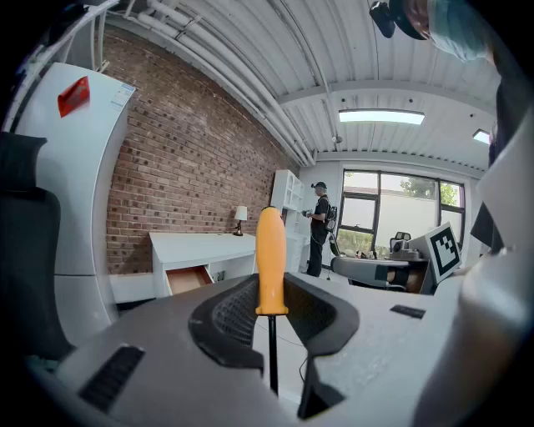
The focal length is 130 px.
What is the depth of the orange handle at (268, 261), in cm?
10.7
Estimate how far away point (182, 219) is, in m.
1.131
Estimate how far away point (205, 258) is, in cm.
79.0
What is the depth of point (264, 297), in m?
0.084
